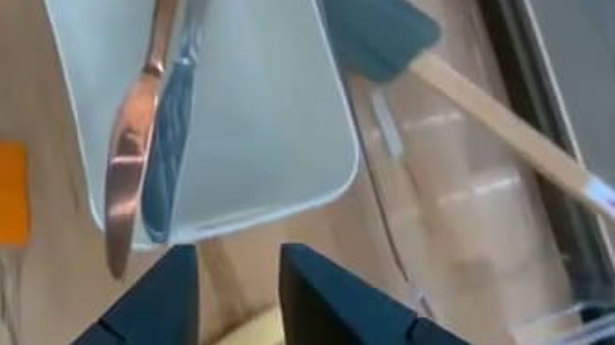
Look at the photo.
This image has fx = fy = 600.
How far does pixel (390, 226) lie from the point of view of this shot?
Looks like 40.7cm.
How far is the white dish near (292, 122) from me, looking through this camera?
36.8cm, roughly.
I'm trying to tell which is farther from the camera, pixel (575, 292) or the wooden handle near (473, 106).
That would be pixel (575, 292).
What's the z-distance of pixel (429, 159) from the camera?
Roughly 42.3cm.
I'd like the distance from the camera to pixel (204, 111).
Estimated at 37.2cm.
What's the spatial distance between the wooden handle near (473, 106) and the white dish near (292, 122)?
Estimated: 10.5cm.
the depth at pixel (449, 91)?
37.8cm or so.
